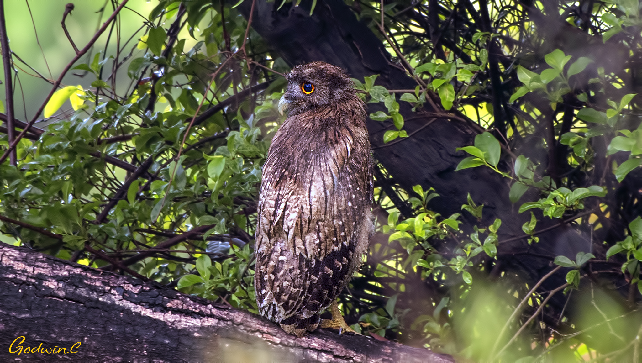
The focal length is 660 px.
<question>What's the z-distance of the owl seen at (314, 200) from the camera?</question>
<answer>44.8 in</answer>
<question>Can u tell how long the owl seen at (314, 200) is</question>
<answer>18.9 in</answer>
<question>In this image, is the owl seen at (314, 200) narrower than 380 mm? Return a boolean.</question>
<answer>true</answer>
